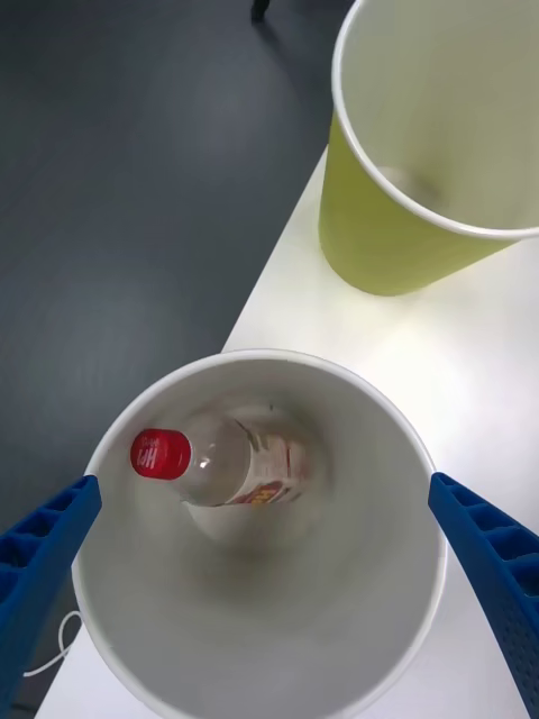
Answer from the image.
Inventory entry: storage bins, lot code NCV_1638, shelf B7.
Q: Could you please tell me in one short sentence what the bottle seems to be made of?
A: The bottle seems to be made of clear plastic.
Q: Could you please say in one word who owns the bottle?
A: Unknown
Q: distance camera the gray bin @ (371, 628)
(Unit: metres) Reply in plain English.
A: Roughly 0.272m from the viewpoint.
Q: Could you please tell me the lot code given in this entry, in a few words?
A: Lot code NCV_1638
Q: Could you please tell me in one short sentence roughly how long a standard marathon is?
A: A standard marathon is about 42.2 kilometres long.
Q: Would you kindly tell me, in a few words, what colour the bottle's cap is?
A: Red with white lettering.
Q: Depth of the green bin @ (383, 252) from the viewer in metres? Reply in plain English.
A: The green bin @ (383, 252) sits about 0.359m away.
